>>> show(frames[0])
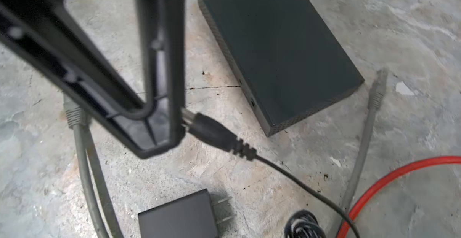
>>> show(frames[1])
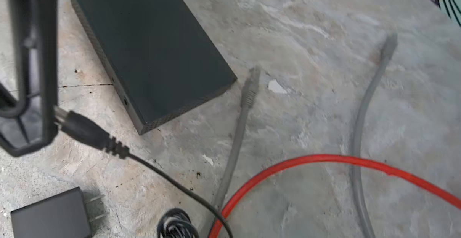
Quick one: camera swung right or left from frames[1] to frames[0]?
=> left
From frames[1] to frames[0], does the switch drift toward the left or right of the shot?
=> right
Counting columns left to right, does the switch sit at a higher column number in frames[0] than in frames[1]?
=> yes
